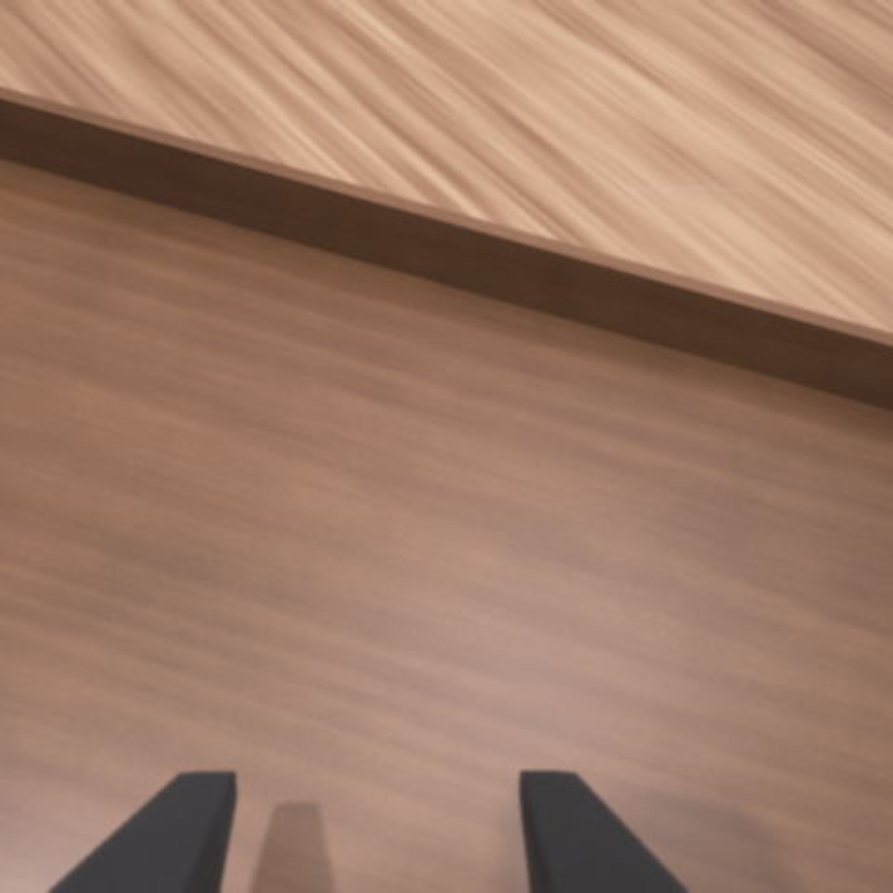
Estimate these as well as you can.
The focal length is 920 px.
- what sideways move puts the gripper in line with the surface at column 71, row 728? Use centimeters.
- 5.0 cm to the left
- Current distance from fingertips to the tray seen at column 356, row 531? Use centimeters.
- 6.2 cm
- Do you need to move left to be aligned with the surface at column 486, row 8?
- No
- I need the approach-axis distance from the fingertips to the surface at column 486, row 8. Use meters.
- 0.191 m
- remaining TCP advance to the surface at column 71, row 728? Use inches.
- 1.2 in
